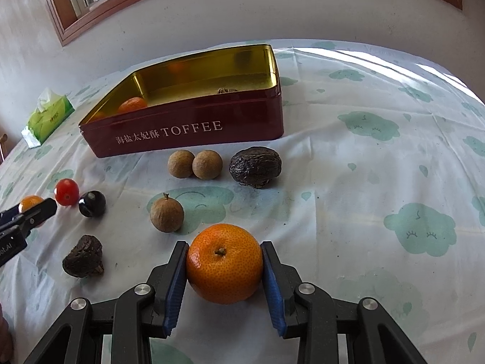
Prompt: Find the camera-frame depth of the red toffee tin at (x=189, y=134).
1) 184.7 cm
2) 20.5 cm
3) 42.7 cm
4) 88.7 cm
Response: 2) 20.5 cm

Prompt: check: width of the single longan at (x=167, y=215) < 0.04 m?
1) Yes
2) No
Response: 1) Yes

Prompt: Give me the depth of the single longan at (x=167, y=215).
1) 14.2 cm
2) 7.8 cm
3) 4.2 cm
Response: 1) 14.2 cm

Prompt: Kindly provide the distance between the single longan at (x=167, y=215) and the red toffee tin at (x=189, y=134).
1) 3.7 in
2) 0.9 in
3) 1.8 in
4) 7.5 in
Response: 1) 3.7 in

